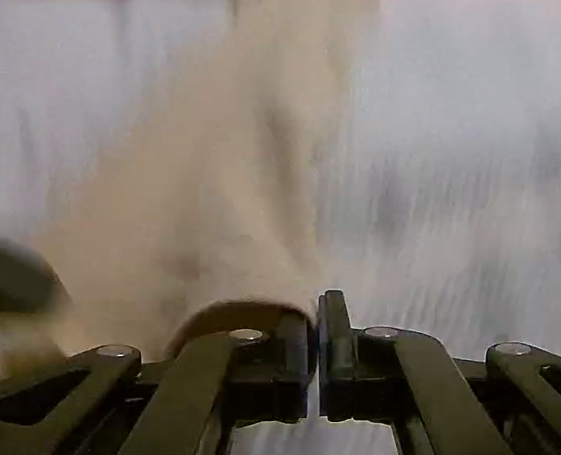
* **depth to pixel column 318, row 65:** 389 mm.
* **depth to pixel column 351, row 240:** 283 mm.
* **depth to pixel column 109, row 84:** 307 mm.
